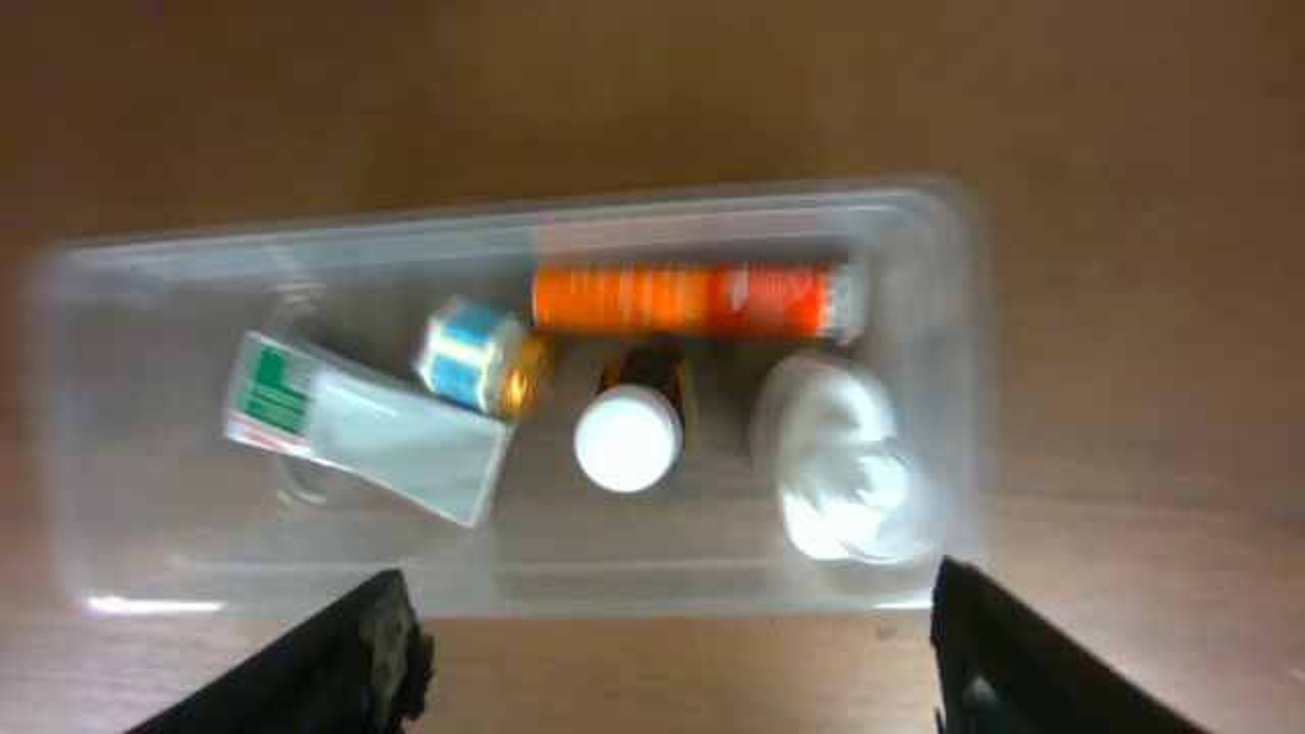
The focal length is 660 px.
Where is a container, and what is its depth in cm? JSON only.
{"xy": [188, 537], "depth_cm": 33.6}
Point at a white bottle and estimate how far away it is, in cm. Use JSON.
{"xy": [826, 457], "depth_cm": 20.0}
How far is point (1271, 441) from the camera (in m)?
0.28
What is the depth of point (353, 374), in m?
0.29
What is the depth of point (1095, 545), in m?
0.29
